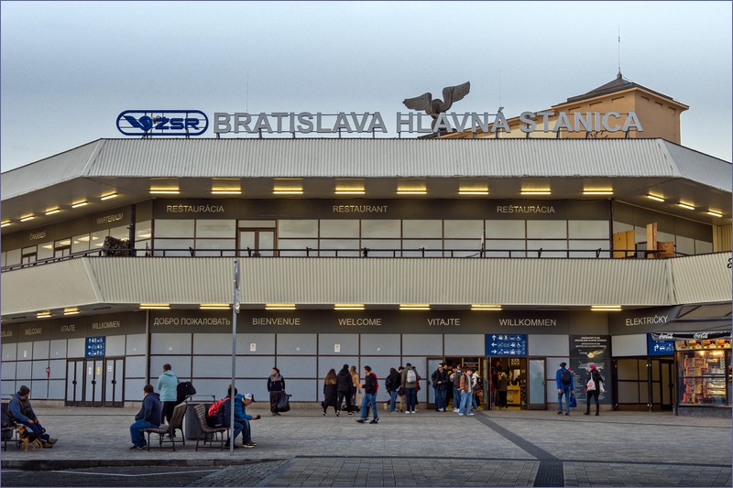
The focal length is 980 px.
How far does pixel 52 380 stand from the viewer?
41.5 m

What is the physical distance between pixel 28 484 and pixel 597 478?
28.0ft

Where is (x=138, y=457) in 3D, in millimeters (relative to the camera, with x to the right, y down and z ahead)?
(-4179, 3918, 17953)

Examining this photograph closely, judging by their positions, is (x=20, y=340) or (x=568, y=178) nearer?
(x=568, y=178)

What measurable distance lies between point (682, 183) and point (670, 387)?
8150 mm

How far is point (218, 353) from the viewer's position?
37188mm

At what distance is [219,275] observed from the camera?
116ft

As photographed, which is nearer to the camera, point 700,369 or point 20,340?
point 700,369

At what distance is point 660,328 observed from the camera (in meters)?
35.1

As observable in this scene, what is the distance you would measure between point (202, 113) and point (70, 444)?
59.4 feet

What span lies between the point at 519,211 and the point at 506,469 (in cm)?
2273

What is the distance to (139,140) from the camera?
3503cm

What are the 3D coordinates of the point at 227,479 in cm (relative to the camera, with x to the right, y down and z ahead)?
(-214, 362, 1505)

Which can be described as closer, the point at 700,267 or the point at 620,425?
the point at 620,425

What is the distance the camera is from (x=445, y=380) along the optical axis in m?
34.8

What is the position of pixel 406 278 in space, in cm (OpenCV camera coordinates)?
(144, 126, 3528)

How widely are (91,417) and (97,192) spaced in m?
9.51

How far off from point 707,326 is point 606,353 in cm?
556

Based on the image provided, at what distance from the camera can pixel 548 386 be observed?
1452 inches

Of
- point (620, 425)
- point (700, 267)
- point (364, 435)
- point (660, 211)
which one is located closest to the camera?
point (364, 435)

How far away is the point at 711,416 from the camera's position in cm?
3144

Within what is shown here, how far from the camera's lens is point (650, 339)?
117 ft

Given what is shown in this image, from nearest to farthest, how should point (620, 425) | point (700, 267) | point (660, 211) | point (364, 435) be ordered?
1. point (364, 435)
2. point (620, 425)
3. point (700, 267)
4. point (660, 211)
